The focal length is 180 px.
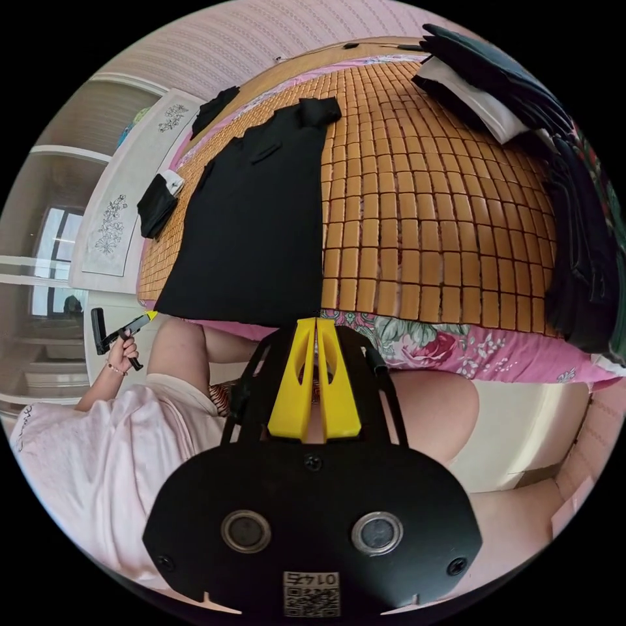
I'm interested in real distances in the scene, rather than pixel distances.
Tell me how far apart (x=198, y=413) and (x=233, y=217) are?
34.5 cm

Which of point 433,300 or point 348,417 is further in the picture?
point 433,300

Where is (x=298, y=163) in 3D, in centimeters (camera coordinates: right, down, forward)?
(-2.2, -22.7, 20.8)

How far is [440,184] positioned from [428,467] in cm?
23.0

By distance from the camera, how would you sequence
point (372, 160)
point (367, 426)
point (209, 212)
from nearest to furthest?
point (367, 426) < point (372, 160) < point (209, 212)

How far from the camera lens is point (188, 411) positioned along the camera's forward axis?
9.66 inches

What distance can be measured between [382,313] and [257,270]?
0.554ft

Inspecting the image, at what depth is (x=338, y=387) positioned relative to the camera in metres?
0.073

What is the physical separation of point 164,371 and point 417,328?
0.447m

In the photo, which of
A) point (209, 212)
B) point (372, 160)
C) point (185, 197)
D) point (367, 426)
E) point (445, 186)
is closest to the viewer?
point (367, 426)

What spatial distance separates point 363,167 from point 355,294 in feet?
0.521

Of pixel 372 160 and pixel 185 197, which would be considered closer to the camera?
pixel 372 160

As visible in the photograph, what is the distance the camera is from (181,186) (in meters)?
0.442

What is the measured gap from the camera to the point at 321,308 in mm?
194

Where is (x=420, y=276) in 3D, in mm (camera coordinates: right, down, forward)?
(96, -39, 148)

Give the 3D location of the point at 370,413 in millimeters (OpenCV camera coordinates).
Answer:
(21, 35, 62)

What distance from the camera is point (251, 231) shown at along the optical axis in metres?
0.242

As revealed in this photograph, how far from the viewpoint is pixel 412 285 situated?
5.96 inches

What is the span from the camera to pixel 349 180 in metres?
0.180

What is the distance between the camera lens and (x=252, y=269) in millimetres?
240

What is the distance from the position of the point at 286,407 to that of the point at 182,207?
0.675m

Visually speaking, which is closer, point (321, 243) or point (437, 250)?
point (437, 250)

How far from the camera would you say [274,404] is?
2.59 inches
